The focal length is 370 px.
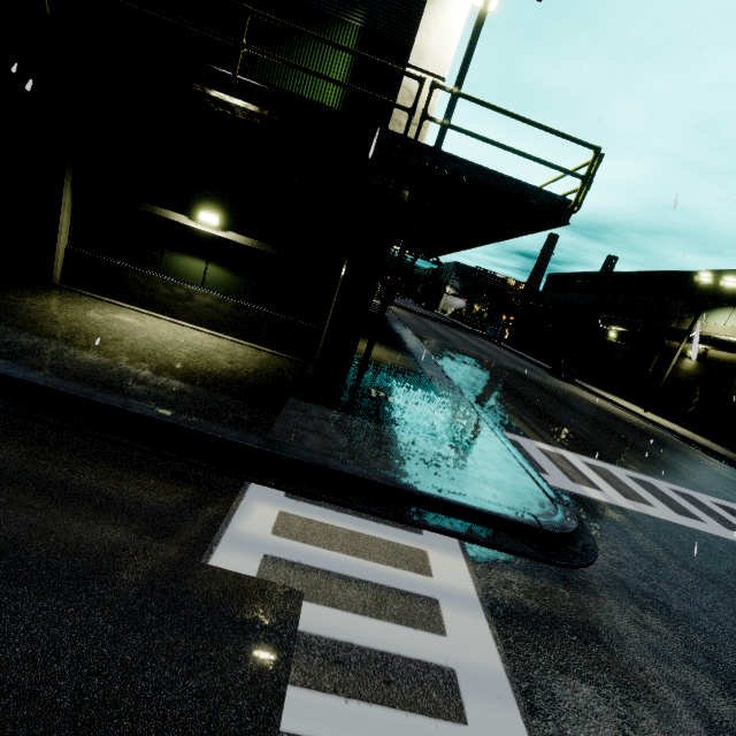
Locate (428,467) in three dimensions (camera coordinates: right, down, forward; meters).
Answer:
(1.02, 1.67, 6.19)

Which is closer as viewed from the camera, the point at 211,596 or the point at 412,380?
the point at 211,596

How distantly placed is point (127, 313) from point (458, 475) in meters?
8.87

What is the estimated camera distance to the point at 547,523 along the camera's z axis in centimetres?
562

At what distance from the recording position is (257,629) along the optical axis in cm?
296

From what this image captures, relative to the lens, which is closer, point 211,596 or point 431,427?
point 211,596

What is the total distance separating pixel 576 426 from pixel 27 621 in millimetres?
16520

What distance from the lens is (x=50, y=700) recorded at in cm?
217

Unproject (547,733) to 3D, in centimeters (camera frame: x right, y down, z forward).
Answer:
(143, 291, 293)

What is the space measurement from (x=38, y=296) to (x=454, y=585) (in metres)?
10.4

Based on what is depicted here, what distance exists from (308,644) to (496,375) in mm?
20111

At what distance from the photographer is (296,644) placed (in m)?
2.95

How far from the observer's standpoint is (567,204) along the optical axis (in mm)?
6586

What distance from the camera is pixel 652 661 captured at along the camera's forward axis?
13.2 ft

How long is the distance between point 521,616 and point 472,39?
427 inches

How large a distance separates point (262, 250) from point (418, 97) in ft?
17.2

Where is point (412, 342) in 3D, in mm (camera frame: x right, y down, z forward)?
(2555, -1493, 21234)

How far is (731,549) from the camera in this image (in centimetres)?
785

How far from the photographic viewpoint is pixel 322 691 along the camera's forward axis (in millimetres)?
2686

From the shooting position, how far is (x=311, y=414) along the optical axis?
6.70 m

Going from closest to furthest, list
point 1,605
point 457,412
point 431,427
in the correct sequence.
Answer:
point 1,605 → point 431,427 → point 457,412

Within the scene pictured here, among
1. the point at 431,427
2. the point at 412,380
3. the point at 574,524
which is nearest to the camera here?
the point at 574,524

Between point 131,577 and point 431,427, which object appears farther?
point 431,427
